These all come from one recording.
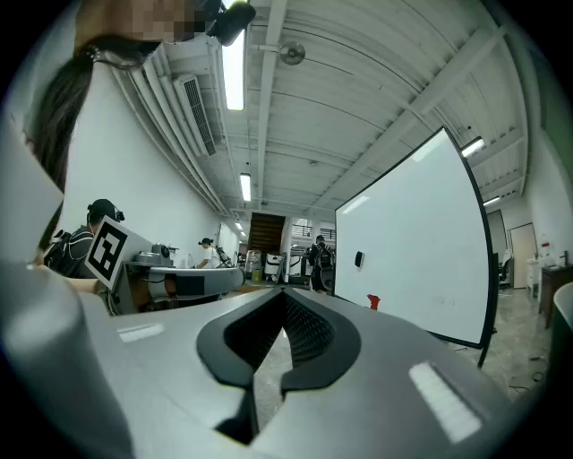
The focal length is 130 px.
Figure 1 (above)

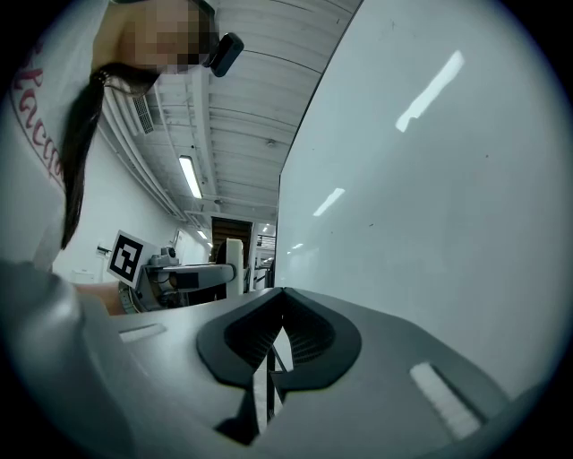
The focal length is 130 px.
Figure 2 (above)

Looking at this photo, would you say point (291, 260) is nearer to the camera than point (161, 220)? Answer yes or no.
Yes

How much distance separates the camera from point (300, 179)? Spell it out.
Forty centimetres

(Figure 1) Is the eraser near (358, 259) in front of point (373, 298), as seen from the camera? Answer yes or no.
No

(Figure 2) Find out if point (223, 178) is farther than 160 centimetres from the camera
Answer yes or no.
Yes

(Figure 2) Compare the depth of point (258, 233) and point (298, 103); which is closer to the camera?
Point (298, 103)

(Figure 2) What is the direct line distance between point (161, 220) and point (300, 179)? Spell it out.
Three hundred ninety-three centimetres

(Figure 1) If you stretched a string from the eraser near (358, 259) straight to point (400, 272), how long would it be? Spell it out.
Thirty-four centimetres

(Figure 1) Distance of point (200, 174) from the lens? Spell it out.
Two hundred eight centimetres

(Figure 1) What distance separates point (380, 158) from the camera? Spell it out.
One hundred eighty-one centimetres

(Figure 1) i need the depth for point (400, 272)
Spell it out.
Fifty-five centimetres

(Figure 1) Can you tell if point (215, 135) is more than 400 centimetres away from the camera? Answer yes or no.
No

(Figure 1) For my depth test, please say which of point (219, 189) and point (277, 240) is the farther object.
Point (277, 240)

